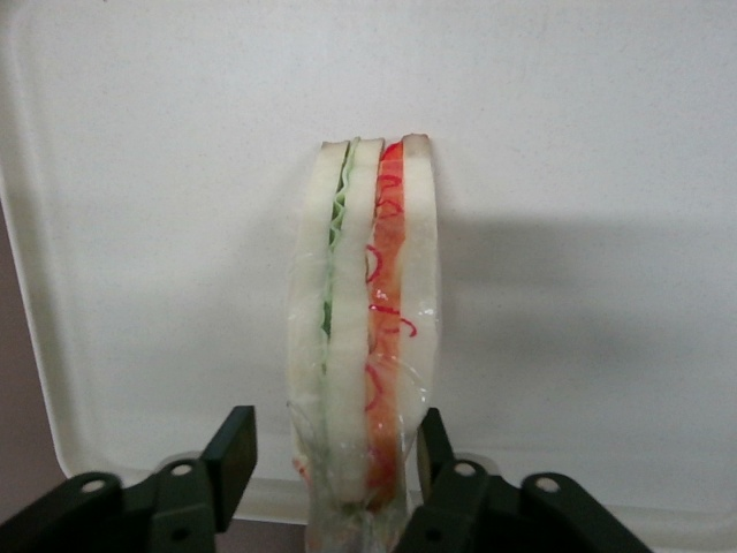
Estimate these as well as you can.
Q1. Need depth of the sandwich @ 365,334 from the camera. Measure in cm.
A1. ~14 cm

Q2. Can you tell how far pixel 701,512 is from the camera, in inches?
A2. ~9 in

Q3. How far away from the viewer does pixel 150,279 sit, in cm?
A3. ~22 cm

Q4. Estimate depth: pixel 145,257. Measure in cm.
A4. ~22 cm

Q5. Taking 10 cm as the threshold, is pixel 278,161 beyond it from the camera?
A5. Yes

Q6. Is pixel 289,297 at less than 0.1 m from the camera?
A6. No

